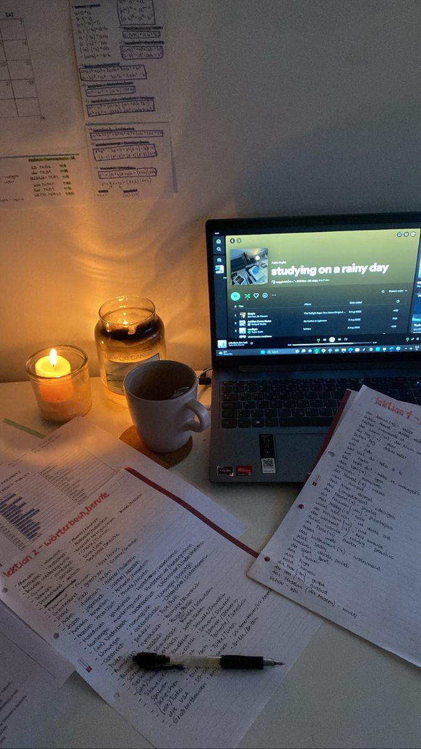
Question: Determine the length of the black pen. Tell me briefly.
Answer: Looks like 130mm.

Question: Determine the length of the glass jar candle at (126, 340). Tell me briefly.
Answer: Looks like 133mm.

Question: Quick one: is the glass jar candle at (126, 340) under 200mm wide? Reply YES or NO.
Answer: YES

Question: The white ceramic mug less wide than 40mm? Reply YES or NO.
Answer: NO

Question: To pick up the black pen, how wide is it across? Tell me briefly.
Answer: 10mm, roughly.

